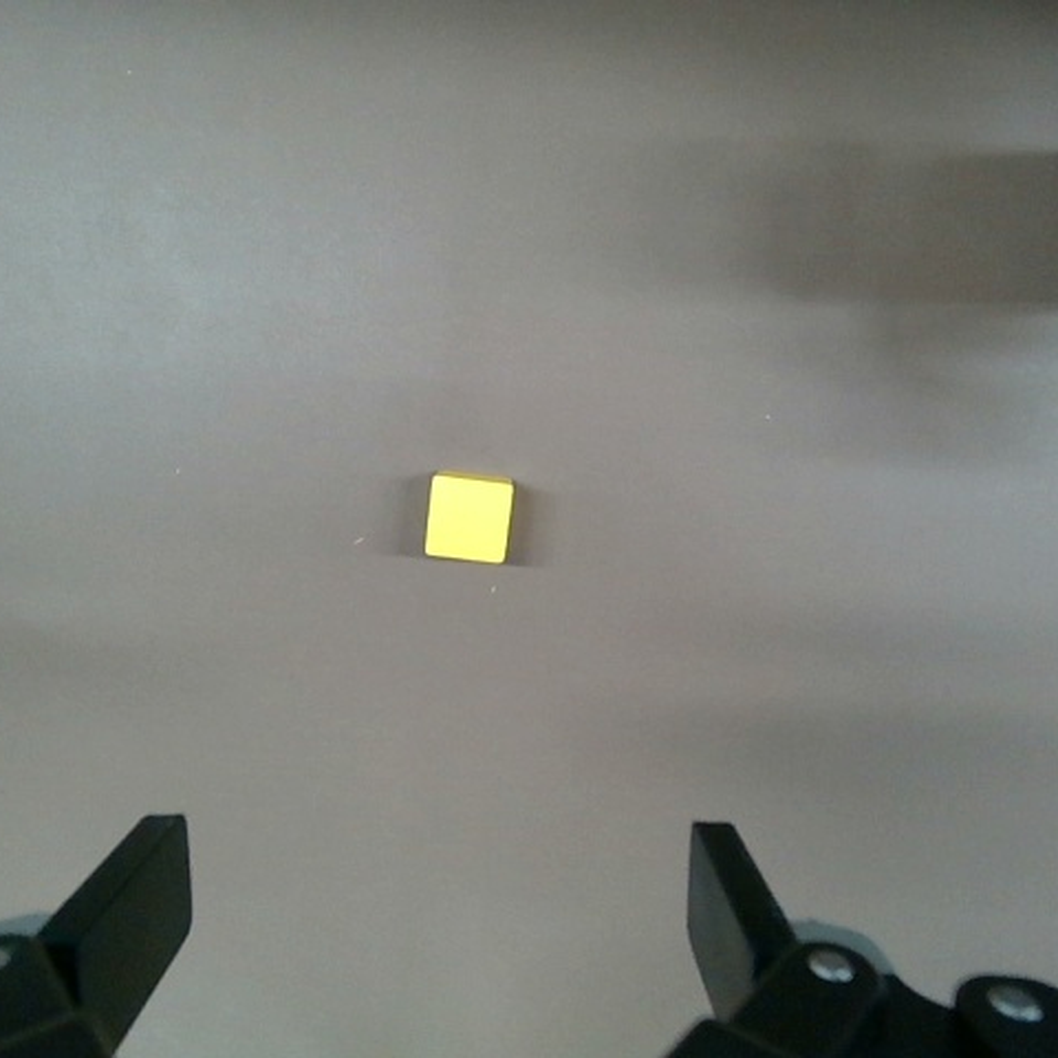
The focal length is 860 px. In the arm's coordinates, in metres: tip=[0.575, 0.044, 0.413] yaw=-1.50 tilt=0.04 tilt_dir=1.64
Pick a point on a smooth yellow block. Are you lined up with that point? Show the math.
Smooth yellow block: pixel (470, 505)
Going straight down, the gripper lands at: (501, 560)
Error right in the picture ≈ -0.019 m
Error up in the picture ≈ 0.033 m
Picture right, in the arm's axes = (cos(yaw), sin(yaw)) = (cos(-1.50), sin(-1.50)) = (0.071, -0.997)
Picture up, in the arm's axes = (-sin(yaw), cos(yaw)) = (0.997, 0.071)
Move = error right * picture right + error up * picture up = -0.019 * (0.071, -0.997) + 0.033 * (0.997, 0.071) = (0.032, 0.021) m
Goal = tip + move = (0.575, 0.044) + (0.032, 0.021) = (0.607, 0.065) m
Distance to move = sqrt(0.032^2 + 0.021^2) = 0.038 m
Lined up (within 0.02 m)? 0.038 >= 0.02, so no
